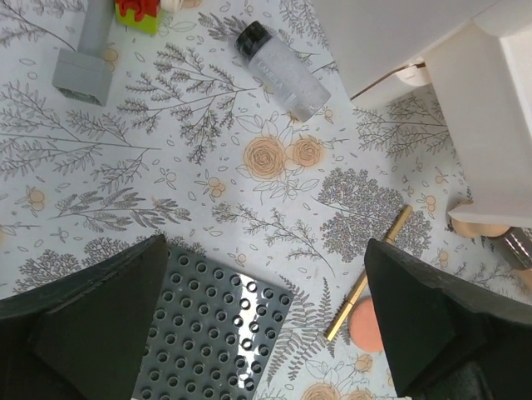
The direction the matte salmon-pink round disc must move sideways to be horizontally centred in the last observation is left.
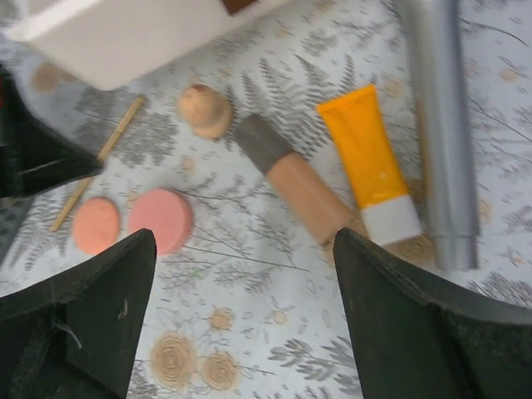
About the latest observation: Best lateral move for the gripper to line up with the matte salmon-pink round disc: left.
